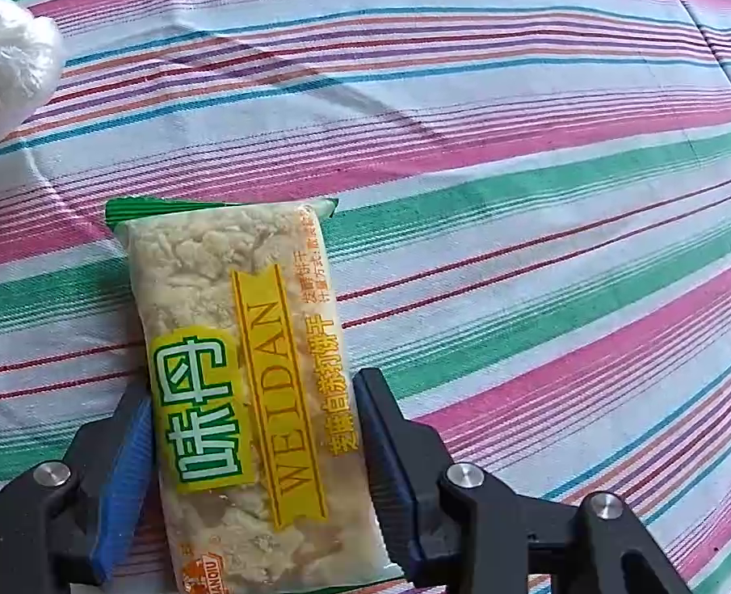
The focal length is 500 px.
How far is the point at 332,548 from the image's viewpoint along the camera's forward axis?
0.343 feet

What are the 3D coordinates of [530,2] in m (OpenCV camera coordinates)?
(0.087, -0.136, 0.200)

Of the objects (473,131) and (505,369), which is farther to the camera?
(473,131)

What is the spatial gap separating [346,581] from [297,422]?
0.04 m

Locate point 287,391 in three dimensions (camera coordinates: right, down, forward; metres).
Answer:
(-0.017, 0.021, 0.109)

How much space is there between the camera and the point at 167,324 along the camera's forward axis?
4.25 inches

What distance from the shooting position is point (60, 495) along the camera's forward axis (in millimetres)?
67

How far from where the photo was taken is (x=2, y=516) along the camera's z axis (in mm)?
58

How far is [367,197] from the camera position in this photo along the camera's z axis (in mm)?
152

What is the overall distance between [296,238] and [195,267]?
0.03 meters

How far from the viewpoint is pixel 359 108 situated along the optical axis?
16.0 cm

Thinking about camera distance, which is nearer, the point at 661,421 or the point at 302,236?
the point at 302,236

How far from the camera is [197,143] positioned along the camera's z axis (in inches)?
5.63

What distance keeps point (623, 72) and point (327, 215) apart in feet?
0.58

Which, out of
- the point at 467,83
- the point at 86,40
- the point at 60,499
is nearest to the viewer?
the point at 60,499

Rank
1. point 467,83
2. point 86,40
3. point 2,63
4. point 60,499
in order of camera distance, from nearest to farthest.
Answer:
point 60,499 → point 2,63 → point 86,40 → point 467,83

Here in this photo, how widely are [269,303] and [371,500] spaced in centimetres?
5.2

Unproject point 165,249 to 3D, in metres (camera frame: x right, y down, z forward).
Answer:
(-0.048, -0.011, 0.113)

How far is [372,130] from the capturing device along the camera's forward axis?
0.16m

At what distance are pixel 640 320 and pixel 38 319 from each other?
7.98 inches

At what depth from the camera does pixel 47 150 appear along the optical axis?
0.13 m

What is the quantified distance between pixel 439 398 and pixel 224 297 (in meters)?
0.07

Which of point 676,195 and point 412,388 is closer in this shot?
point 412,388
